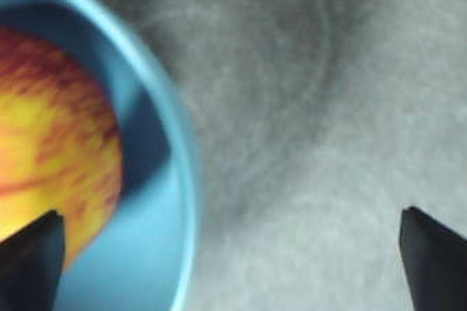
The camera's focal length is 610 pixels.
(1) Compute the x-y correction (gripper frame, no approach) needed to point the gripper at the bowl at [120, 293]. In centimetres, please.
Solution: 3.1 to the left; 4.4 down
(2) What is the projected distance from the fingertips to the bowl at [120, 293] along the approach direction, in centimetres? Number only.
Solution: 3.3
